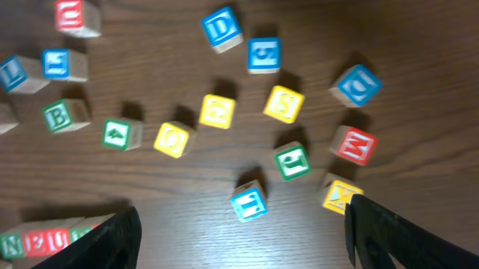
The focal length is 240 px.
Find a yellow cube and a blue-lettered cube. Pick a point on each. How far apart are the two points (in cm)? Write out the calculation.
Yellow cube: at (285, 101), depth ≈ 24.0 cm
Blue-lettered cube: at (63, 62), depth ≈ 25.9 cm
Difference across the image ≈ 23.9 cm
Depth difference = 25.9 - 24.0 = 1.9 cm
Straight-line distance = sqrt(difference across the image^2 + depth difference^2) = sqrt(23.9^2 + 1.9^2) = 24.0 cm
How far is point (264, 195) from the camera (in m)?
0.276
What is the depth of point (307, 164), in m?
0.243
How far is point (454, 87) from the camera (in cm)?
25.0
